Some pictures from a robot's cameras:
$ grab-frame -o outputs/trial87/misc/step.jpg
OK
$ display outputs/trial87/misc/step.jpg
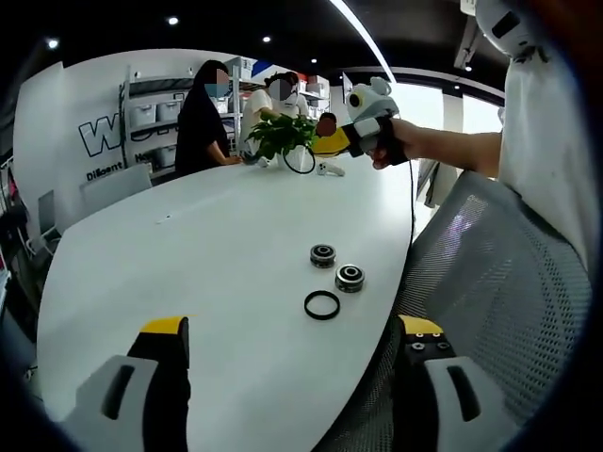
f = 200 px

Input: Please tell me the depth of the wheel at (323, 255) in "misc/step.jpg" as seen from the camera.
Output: 30.6 centimeters
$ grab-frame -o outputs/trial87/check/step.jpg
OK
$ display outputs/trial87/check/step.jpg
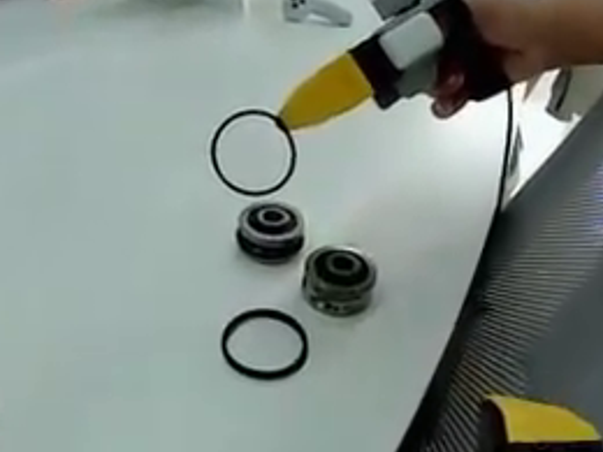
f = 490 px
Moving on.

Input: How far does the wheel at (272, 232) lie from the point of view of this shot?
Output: 29.5 centimeters
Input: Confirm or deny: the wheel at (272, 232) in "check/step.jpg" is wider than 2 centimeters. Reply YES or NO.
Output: YES
